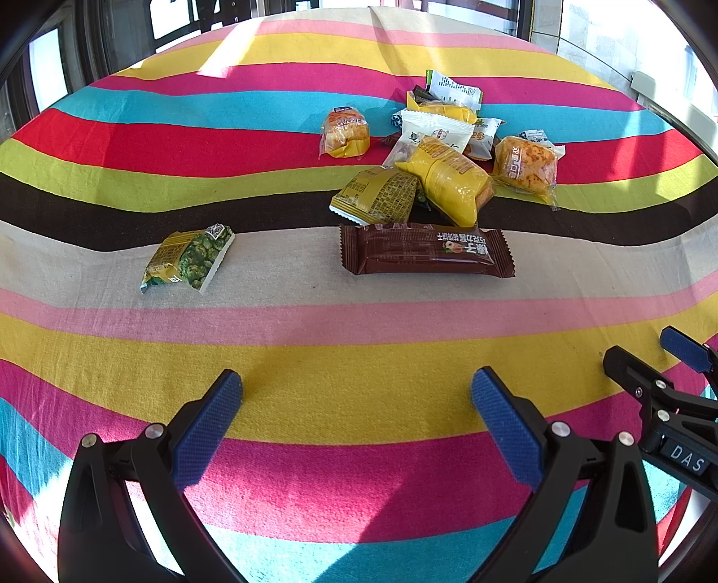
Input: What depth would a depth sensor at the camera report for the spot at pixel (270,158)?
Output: roughly 22.9 cm
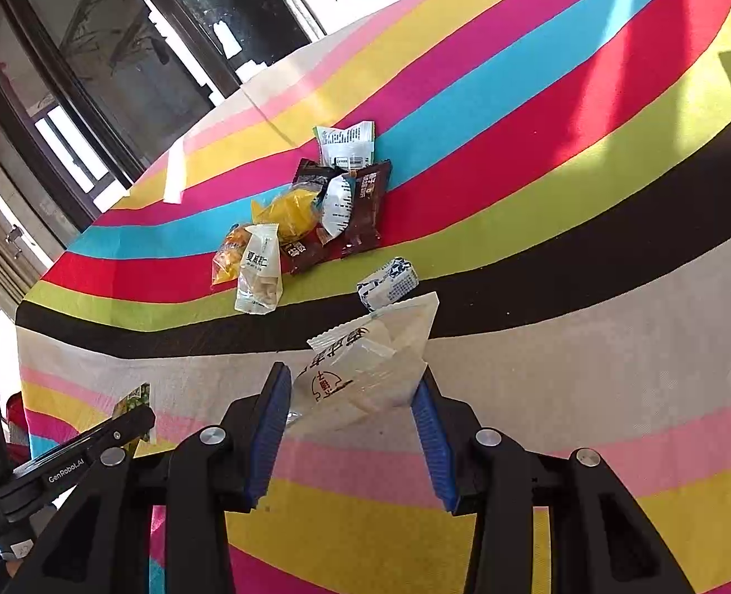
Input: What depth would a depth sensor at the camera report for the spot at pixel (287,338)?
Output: roughly 22.9 cm
